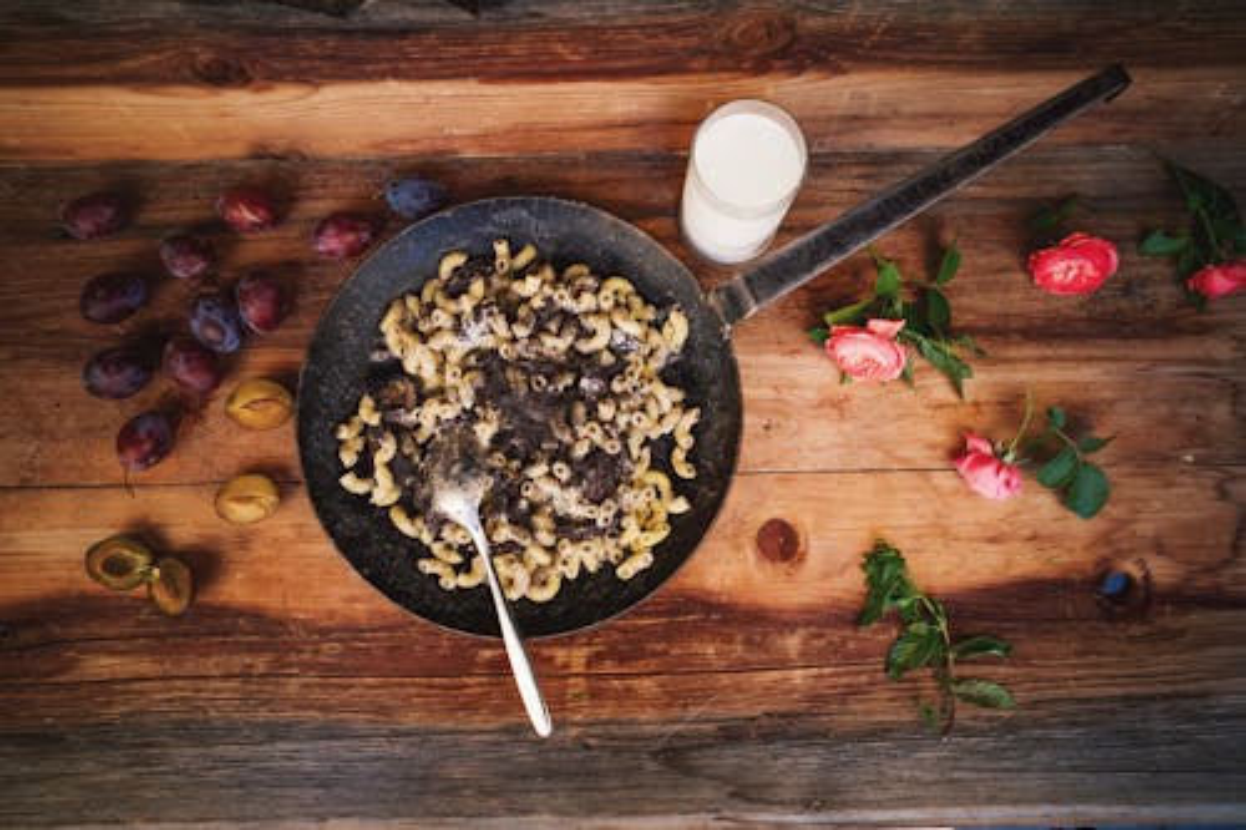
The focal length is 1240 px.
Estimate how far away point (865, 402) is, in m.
0.79
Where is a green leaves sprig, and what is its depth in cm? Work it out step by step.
Position in the image: (928, 639)
Endpoints: (865, 554), (983, 706)
Size in the image = √((983 - 865)² + (706 - 554)²) = 192 px
Physical size ≈ 12.0 cm
Distance = focal length · physical size / size in the image = 1240 · 12.0 / 192 = 77.5 cm
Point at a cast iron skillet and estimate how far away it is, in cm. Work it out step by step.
Position in the image: (659, 285)
Endpoints: (315, 502), (1122, 83)
Size in the image = √((1122 - 315)² + (502 - 83)²) = 909 px
Physical size ≈ 55.5 cm
Distance = focal length · physical size / size in the image = 1240 · 55.5 / 909 = 75.7 cm
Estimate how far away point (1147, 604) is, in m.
0.80
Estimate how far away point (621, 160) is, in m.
0.80
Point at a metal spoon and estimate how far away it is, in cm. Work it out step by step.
Position in the image: (467, 512)
Endpoints: (444, 434), (544, 736)
Size in the image = √((544 - 444)² + (736 - 434)²) = 318 px
Physical size ≈ 19.0 cm
Distance = focal length · physical size / size in the image = 1240 · 19.0 / 318 = 74.1 cm
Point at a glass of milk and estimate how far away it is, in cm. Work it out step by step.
Position in the image: (741, 180)
Endpoints: (711, 260), (768, 103)
Size in the image = √((768 - 711)² + (260 - 103)²) = 167 px
Physical size ≈ 9.6 cm
Distance = focal length · physical size / size in the image = 1240 · 9.6 / 167 = 71.3 cm
